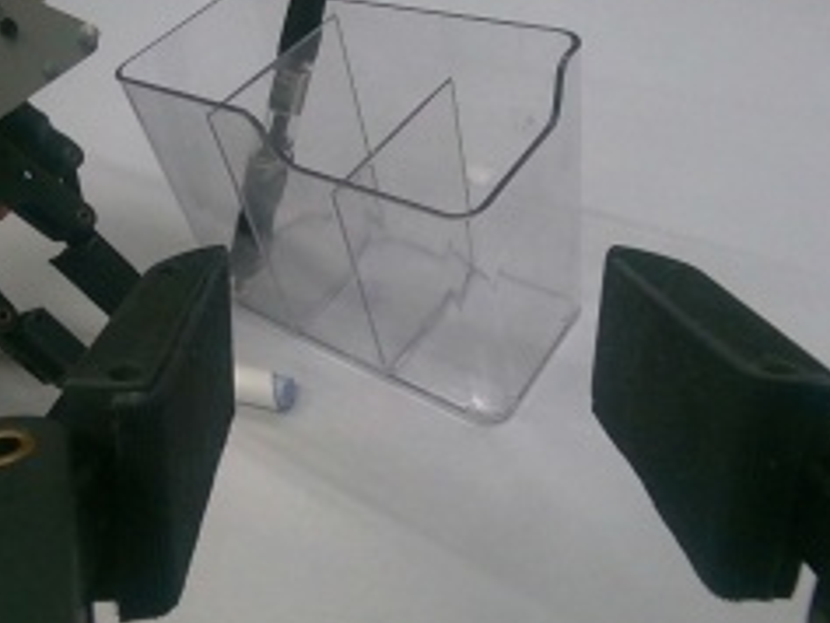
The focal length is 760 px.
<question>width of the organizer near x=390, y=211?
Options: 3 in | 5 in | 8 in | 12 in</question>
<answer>5 in</answer>
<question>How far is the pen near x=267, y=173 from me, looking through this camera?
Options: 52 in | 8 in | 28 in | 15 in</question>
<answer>8 in</answer>
